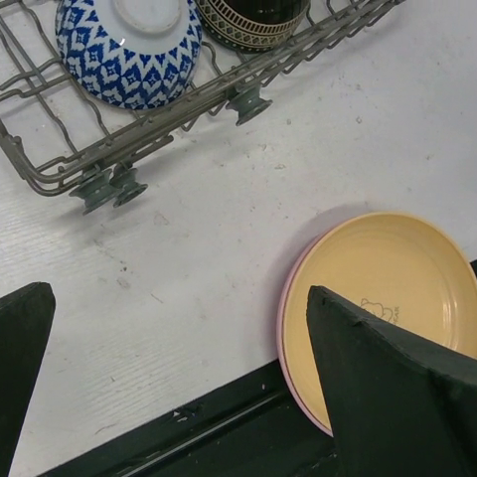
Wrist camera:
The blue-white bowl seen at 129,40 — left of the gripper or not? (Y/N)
Y.

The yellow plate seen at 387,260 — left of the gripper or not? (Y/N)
N.

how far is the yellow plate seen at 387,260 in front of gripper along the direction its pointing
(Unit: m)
0.158 m.

